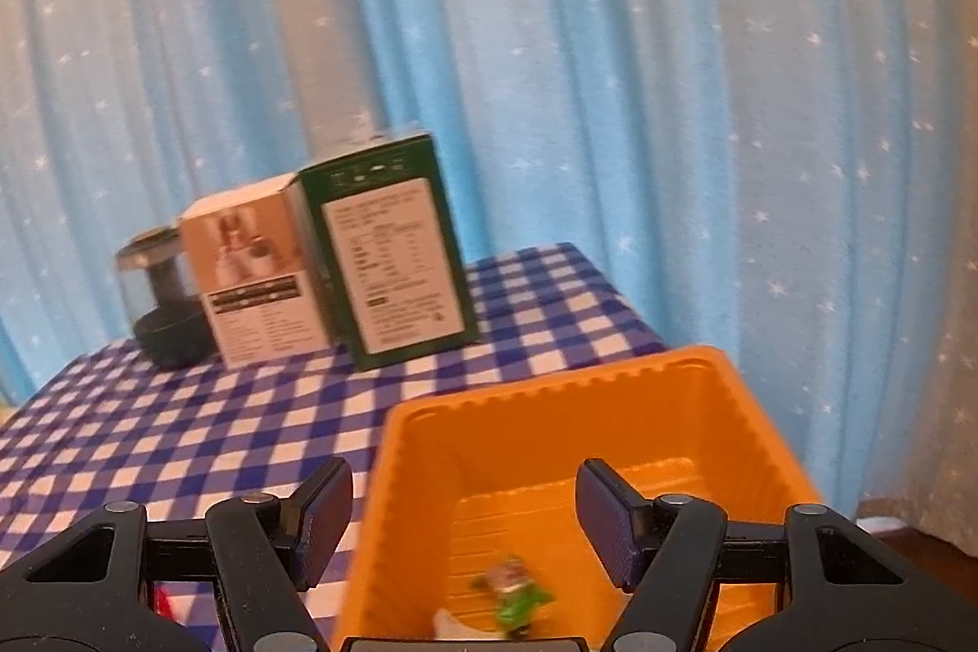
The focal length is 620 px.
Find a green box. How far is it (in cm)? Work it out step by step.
Location: (385, 247)
Edge pixels: (357, 148), (411, 358)
Size in the image = sqrt((411 - 357)^2 + (358 - 148)^2) = 217 px
Real size ≈ 20.1 cm
Depth = focal length * real size / size in the image = 620 * 20.1 / 217 = 57.4 cm
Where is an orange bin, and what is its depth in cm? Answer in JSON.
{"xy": [472, 483], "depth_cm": 38.6}
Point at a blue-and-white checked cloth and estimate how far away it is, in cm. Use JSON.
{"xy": [117, 428], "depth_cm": 57.8}
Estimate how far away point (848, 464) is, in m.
0.933
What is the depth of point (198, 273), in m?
0.632
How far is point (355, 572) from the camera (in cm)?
26.1
